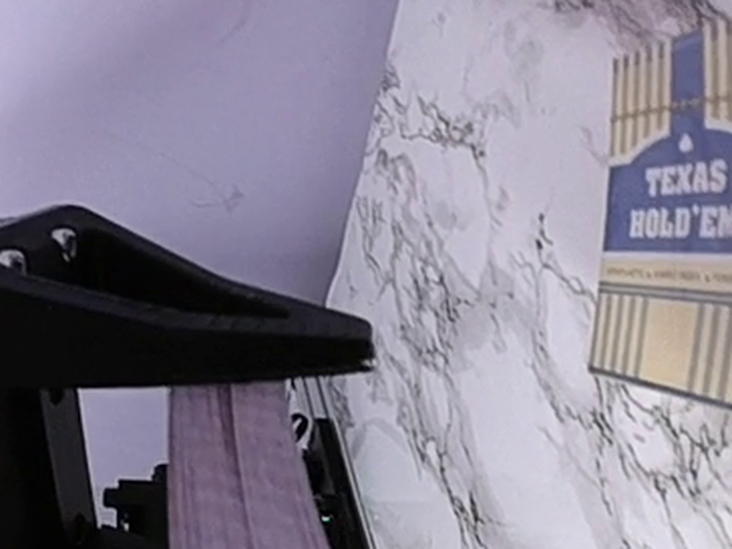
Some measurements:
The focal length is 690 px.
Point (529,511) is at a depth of 9.4 in.
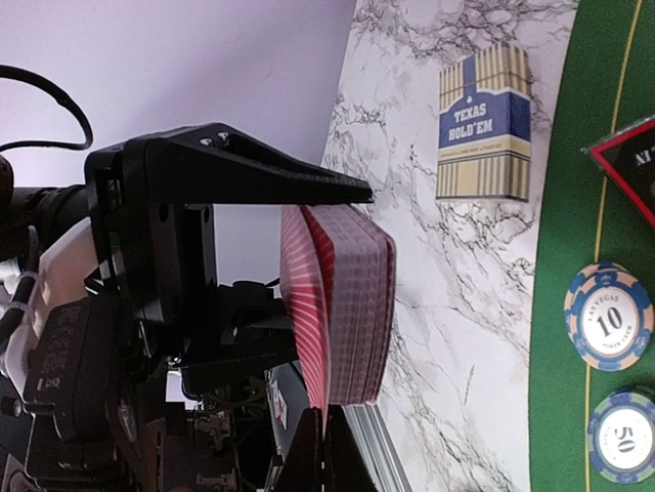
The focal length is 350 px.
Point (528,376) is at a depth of 6.1 in.
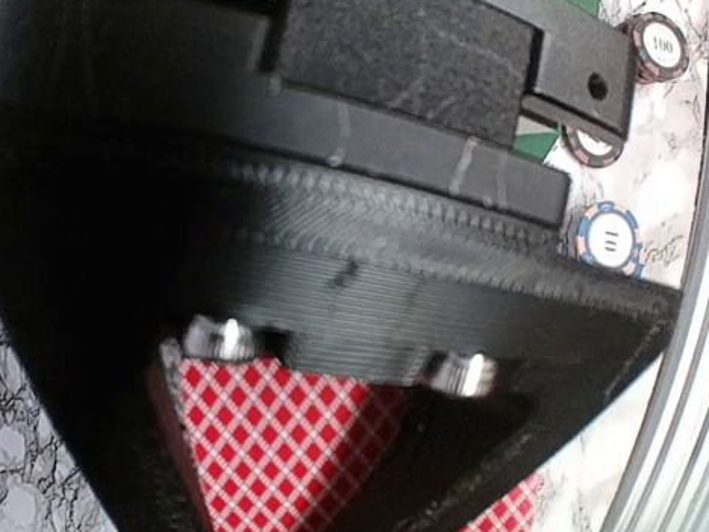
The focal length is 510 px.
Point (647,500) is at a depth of 10.5 in.
